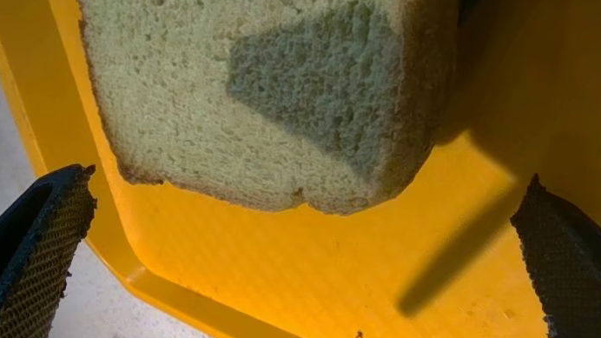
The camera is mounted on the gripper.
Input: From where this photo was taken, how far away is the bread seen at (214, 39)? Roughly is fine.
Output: 15 cm
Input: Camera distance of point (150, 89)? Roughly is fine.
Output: 17 cm
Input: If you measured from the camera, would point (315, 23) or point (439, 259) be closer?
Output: point (315, 23)
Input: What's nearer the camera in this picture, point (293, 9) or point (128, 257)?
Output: point (293, 9)
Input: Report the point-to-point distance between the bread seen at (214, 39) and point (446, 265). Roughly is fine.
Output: 9 cm
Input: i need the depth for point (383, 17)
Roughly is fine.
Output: 11 cm
